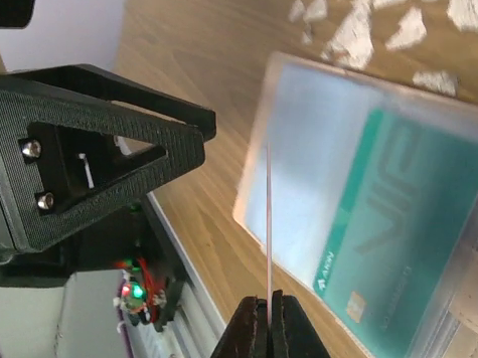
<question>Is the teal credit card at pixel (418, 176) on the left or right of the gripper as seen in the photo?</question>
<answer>right</answer>
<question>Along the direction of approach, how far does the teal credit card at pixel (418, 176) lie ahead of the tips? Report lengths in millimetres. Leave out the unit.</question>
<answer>51</answer>
